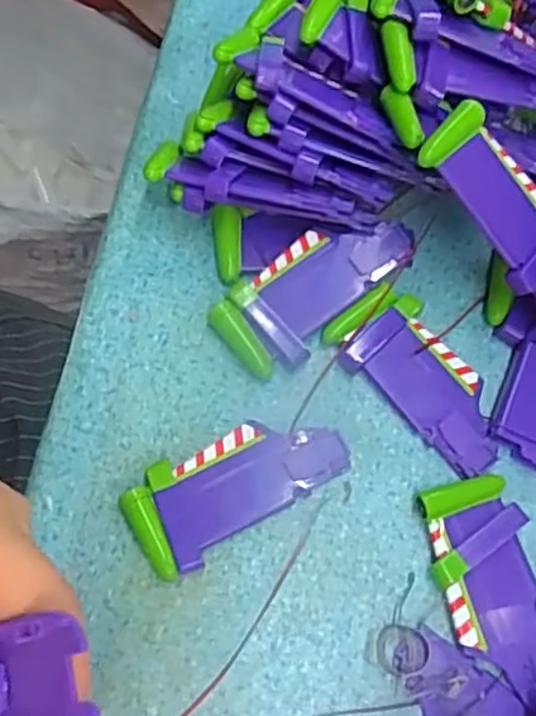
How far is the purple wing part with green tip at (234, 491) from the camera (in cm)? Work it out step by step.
Endpoints: (146, 557), (336, 431)
Physical span ≈ 9.3 cm
Span in pixels = √((336 - 146)² + (557 - 431)²) = 228 px
Focal length ≈ 750 px
Depth = focal length × physical span / span in pixels = 750 × 9.3 / 228 = 30.6 cm
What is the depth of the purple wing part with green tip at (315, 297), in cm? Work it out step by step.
Endpoints: (245, 369), (400, 225)
Physical span ≈ 9.3 cm
Span in pixels = √((400 - 245)² + (369 - 225)²) = 212 px
Depth = focal length × physical span / span in pixels = 750 × 9.3 / 212 = 32.9 cm
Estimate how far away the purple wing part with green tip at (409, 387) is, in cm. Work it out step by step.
Endpoints: (363, 324), (495, 459)
Physical span ≈ 8.1 cm
Span in pixels = √((495 - 363)² + (459 - 324)²) = 189 px
Depth = focal length × physical span / span in pixels = 750 × 8.1 / 189 = 32.1 cm
